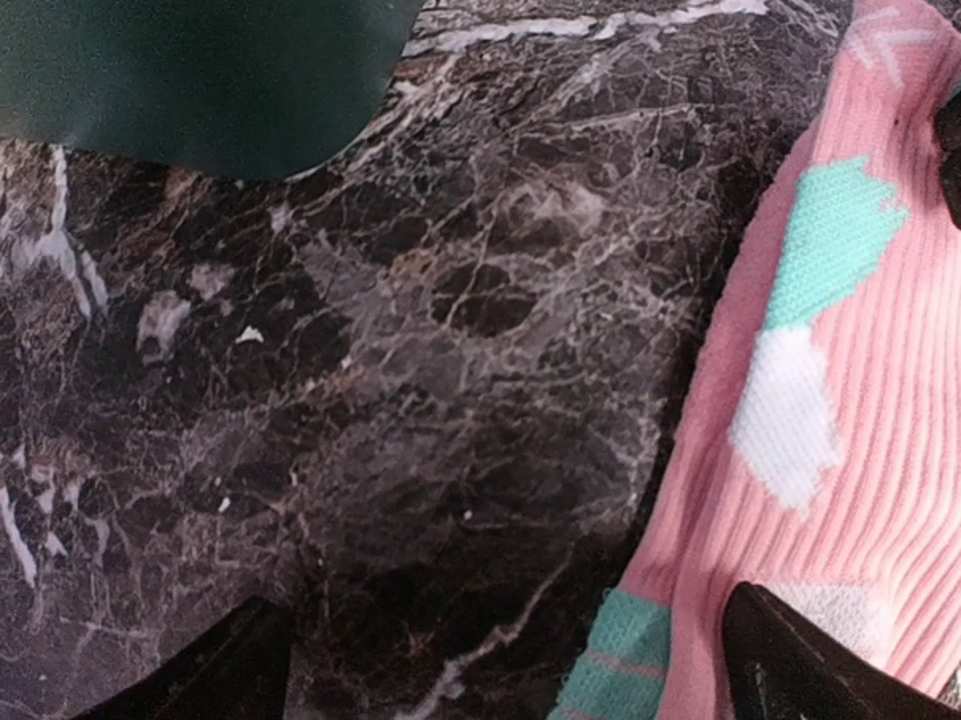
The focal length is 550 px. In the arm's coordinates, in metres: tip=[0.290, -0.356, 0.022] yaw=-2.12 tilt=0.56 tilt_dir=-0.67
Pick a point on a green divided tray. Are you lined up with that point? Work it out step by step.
Green divided tray: pixel (234, 67)
Going straight down, the gripper lands at: (504, 614)
Gap right in the picture ~ -0.037 m
Gap up in the picture ~ 0.086 m
Picture right, in the arm's axes = (cos(yaw), sin(yaw)) = (cos(-2.12), sin(-2.12)) = (-0.522, -0.853)
Picture up, in the arm's axes = (-sin(yaw), cos(yaw)) = (0.853, -0.522)
Move = gap right * picture right + gap up * picture up = -0.037 * (-0.522, -0.853) + 0.086 * (0.853, -0.522) = (0.093, -0.013) m
New position = tip + move = (0.290, -0.356) + (0.093, -0.013) = (0.383, -0.369) m
Distance to move = sqrt(0.093**2 + (-0.013)**2) = 0.094 m
Lined up (within 0.02 m)? 0.094 >= 0.02, so no
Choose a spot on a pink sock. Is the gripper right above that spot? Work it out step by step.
Pink sock: pixel (842, 477)
Going straight down, the gripper lands at: (504, 614)
Gap right in the picture ~ 0.065 m
Gap up in the picture ~ 0.027 m
Picture right, in the arm's axes = (cos(yaw), sin(yaw)) = (cos(-2.12), sin(-2.12)) = (-0.522, -0.853)
Picture up, in the arm's axes = (-sin(yaw), cos(yaw)) = (0.853, -0.522)
Move = gap right * picture right + gap up * picture up = 0.065 * (-0.522, -0.853) + 0.027 * (0.853, -0.522) = (-0.011, -0.070) m
New position = tip + move = (0.290, -0.356) + (-0.011, -0.070) = (0.279, -0.426) m
Distance to move = sqrt((-0.011)**2 + (-0.070)**2) = 0.071 m
Lined up (within 0.02 m)? 0.071 >= 0.02, so no
